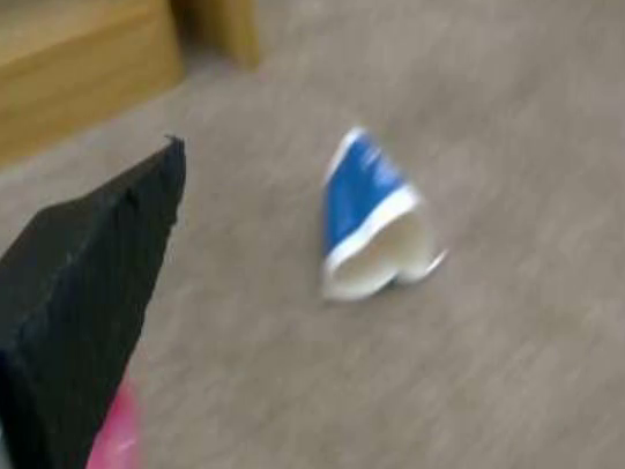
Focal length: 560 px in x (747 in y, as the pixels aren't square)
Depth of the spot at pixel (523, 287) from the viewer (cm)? 48.2
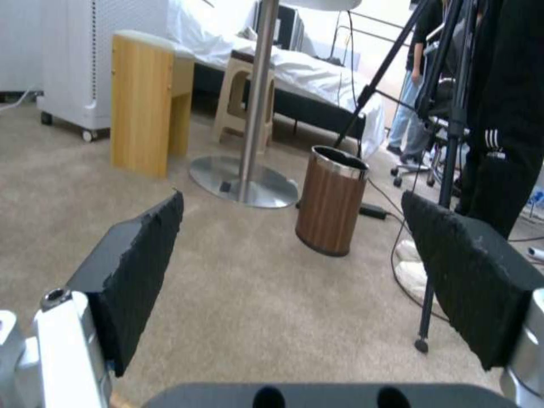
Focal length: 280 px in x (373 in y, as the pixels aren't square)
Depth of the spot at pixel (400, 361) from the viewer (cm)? 68.5
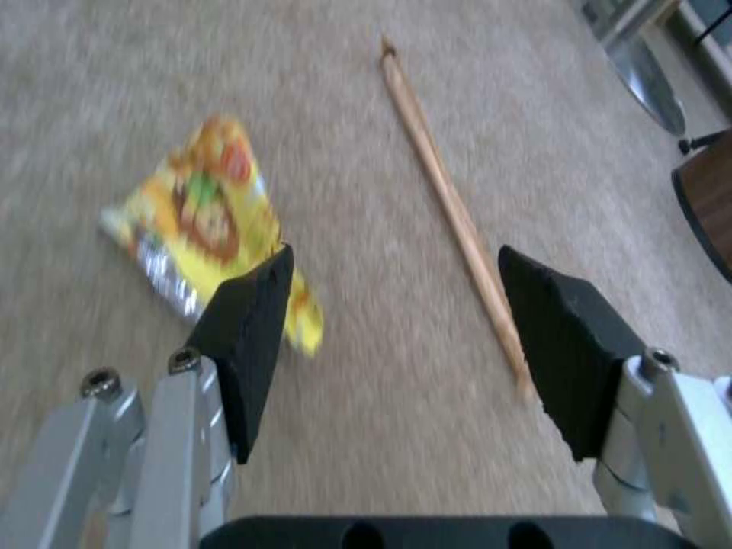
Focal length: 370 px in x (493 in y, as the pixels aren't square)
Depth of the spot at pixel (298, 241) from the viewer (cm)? 24.2
